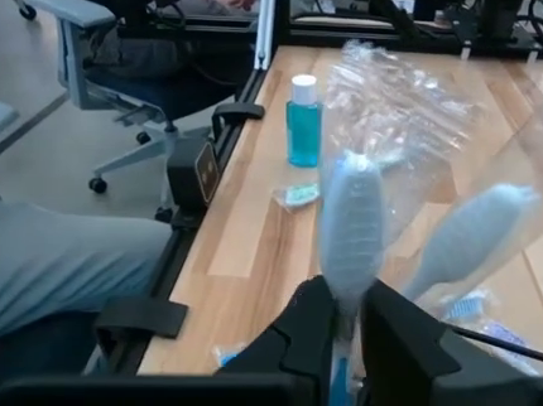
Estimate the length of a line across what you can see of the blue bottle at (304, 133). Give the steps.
Real span ≈ 9.2 cm
Edge pixels: (304, 75), (304, 167)
Span in pixels = 167 - 75 = 92 px
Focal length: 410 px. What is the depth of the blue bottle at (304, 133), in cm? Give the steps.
Depth = focal length * real span / span in pixels = 410 * 9.2 / 92 = 41.0 cm
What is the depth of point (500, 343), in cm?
25.8
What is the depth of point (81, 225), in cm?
67.7
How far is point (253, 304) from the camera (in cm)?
29.4
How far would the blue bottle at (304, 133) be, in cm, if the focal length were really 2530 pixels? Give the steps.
Depth = focal length * real span / span in pixels = 2530 * 9.2 / 92 = 253.0 cm
